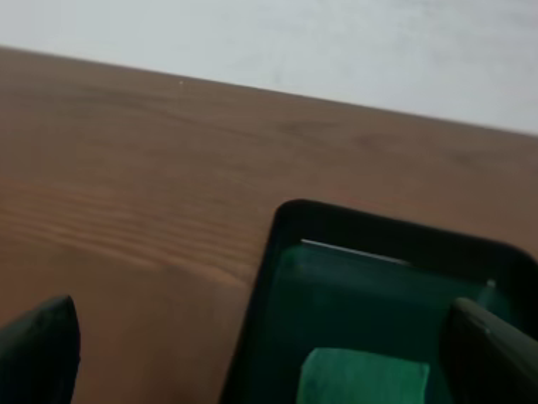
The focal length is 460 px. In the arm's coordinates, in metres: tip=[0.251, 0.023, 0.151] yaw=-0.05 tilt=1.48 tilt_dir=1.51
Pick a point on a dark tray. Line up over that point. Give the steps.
Dark tray: at (363, 275)
Spot straight below the gripper: below the image
Error right in the image ≈ 0.093 m
Error up in the image ≈ 0.178 m
Image right, in the arm's axes = (cos(yaw), sin(yaw)) = (cos(-0.05), sin(-0.05)) = (0.999, -0.050)
Image up, in the arm's axes = (-sin(yaw), cos(yaw)) = (0.050, 0.999)
Move = error right × image right + error up × image up = 0.093 × (0.999, -0.050) + 0.178 × (0.050, 0.999) = (0.102, 0.173) m
Target = tip + move = (0.251, 0.023) + (0.102, 0.173) = (0.353, 0.196) m
Length of the move = √(0.102² + 0.173²) = 0.201 m
Lined up to begin with (within 0.02 m)? 0.201 ≥ 0.02, so no
